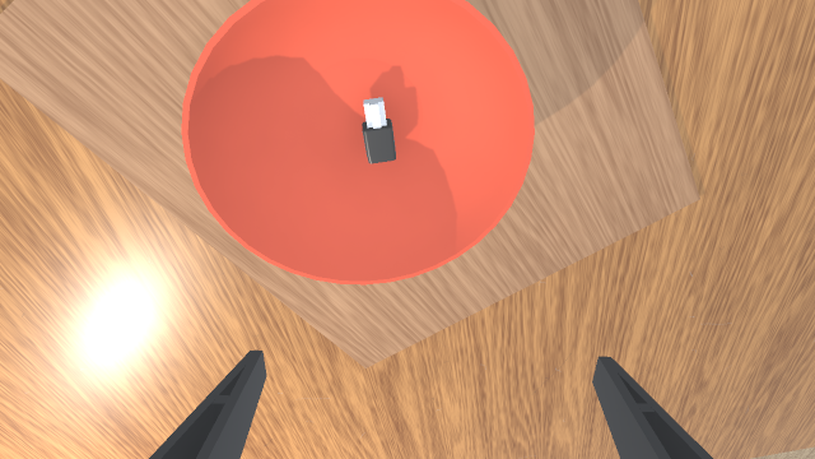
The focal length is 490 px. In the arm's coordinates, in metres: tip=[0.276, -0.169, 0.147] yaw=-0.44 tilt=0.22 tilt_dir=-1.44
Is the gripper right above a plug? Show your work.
Plug: pixel (377, 133)
Where the gripper would land: (385, 105)
Offset right in the image ≈ -0.006 m
Offset up in the image ≈ -0.011 m
Image right, in the arm's axes = (cos(yaw), sin(yaw)) = (cos(-0.44), sin(-0.44)) = (0.905, -0.426)
Image up, in the arm's axes = (-sin(yaw), cos(yaw)) = (0.426, 0.905)
Move = offset right * image right + offset up * image up = -0.006 * (0.905, -0.426) + (-0.011) * (0.426, 0.905) = (-0.010, -0.007) m
New position = tip + move = (0.276, -0.169) + (-0.010, -0.007) = (0.266, -0.176) m
Length of the move = sqrt((-0.010)^2 + (-0.007)^2) = 0.012 m
Lined up (within 0.02 m)? 0.012 < 0.02, so yes
